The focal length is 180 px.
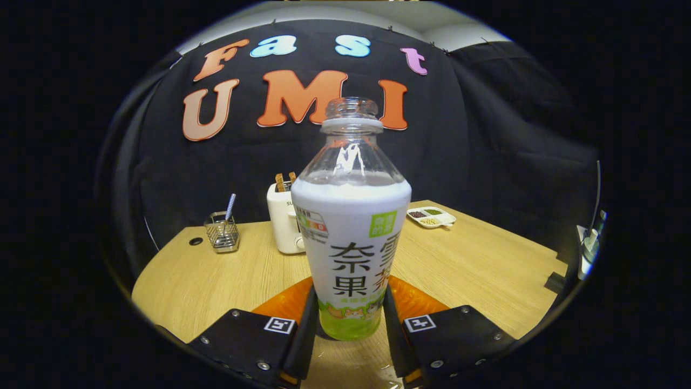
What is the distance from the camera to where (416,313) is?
0.254 feet

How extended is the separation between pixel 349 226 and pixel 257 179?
2.039 feet

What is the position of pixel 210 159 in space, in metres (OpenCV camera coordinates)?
(-0.525, -0.180, 0.496)

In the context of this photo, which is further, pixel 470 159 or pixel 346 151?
pixel 470 159

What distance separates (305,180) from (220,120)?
69.5 cm

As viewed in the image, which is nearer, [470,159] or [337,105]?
[337,105]

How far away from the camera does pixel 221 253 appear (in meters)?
0.345

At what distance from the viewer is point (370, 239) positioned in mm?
74

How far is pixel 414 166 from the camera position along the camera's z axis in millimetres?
777

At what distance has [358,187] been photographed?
0.068 m

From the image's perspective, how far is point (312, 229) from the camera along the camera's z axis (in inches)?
3.00

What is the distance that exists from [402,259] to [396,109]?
0.690 metres

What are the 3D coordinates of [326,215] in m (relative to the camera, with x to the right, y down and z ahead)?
(-0.009, 0.007, 0.069)

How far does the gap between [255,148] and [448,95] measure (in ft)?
3.410

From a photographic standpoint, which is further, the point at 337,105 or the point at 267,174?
the point at 267,174

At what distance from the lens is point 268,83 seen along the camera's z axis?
0.475 meters

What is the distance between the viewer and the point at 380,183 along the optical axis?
71 millimetres

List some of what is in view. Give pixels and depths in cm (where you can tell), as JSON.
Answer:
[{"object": "small divided dish", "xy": [431, 216], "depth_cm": 55.2}, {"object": "white toaster", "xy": [283, 224], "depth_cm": 34.6}, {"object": "wire utensil holder", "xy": [222, 233]}, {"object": "bottle", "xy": [350, 237], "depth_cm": 7.2}]
